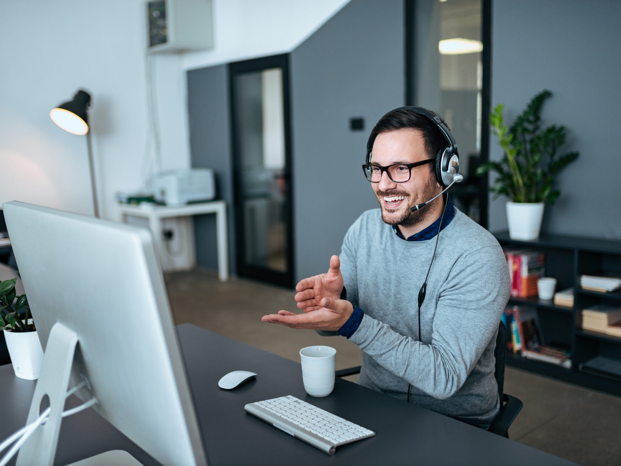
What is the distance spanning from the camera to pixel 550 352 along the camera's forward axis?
2994mm

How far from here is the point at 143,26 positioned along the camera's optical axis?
521cm

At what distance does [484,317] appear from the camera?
1249 millimetres

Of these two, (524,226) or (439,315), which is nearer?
(439,315)

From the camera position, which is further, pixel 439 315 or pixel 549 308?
pixel 549 308

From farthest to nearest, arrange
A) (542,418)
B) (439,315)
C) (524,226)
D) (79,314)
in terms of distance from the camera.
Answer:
(524,226) > (542,418) > (439,315) > (79,314)

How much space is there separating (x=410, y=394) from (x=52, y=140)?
436 cm

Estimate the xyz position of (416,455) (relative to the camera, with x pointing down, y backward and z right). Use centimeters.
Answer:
(39, -97, 19)

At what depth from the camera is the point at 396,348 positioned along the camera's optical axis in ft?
3.98

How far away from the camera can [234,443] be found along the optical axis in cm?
101

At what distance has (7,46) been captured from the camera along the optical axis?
448 cm

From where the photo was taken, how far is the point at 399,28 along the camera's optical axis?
3704 mm

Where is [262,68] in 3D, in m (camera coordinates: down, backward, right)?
(-1.42, -4.78, -0.42)

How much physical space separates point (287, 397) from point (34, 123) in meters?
4.35

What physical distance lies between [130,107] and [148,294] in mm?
5060

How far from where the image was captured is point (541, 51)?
301cm

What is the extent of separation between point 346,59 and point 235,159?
1.63 meters

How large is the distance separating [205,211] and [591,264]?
3329 millimetres

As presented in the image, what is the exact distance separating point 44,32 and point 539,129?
4.03 metres

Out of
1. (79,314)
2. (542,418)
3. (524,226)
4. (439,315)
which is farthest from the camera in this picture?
(524,226)

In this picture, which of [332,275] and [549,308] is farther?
[549,308]

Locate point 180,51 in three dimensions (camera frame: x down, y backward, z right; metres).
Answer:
(-1.79, -5.46, -1.28)

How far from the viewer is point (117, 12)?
5069 mm
